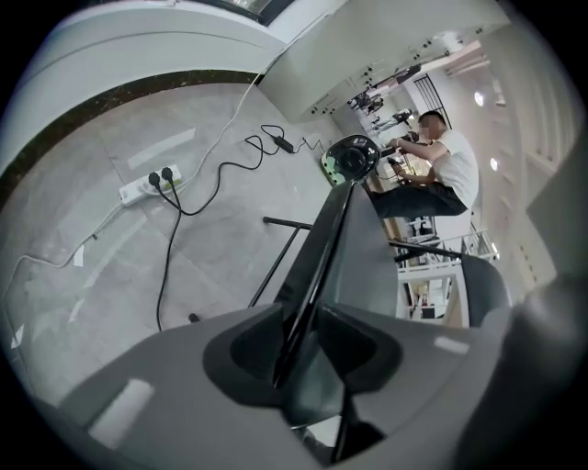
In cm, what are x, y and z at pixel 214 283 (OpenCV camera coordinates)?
(-26.9, 15.9, 39.9)

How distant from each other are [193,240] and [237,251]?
154mm

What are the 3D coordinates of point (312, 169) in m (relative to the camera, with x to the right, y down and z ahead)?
(0.107, -0.451, 0.904)

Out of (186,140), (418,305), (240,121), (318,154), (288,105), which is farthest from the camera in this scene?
(418,305)

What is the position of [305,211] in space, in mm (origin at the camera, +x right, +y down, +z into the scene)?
(45, -127, 759)

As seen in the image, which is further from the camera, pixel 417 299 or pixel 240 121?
pixel 417 299

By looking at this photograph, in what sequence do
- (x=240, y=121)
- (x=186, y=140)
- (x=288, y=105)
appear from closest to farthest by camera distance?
(x=186, y=140), (x=240, y=121), (x=288, y=105)

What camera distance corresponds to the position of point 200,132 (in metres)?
0.434

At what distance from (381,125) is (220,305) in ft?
18.288

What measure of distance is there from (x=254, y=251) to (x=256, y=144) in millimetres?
535

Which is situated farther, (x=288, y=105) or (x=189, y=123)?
(x=288, y=105)

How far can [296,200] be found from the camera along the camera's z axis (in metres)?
0.728

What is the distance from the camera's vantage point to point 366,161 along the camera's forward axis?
2.601 feet

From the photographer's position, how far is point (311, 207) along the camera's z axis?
31.89 inches

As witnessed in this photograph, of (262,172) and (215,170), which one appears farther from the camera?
(262,172)

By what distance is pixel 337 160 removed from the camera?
85.4 cm

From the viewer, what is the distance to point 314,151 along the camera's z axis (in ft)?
3.232

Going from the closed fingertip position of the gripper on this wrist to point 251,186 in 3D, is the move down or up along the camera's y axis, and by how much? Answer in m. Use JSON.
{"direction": "up", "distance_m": 0.258}

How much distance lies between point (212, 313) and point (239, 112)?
0.936m

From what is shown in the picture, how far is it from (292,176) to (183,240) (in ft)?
2.005

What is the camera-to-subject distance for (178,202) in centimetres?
36.5

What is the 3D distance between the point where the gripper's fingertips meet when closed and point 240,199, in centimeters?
50.6

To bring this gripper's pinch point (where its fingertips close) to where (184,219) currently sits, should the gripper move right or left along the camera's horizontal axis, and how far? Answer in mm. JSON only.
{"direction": "left", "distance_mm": 370}

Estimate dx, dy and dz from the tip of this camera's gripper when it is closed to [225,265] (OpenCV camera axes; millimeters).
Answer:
(-252, 53, 325)

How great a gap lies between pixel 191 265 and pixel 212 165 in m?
0.378

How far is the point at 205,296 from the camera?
0.371m

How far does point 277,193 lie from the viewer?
2.124 feet
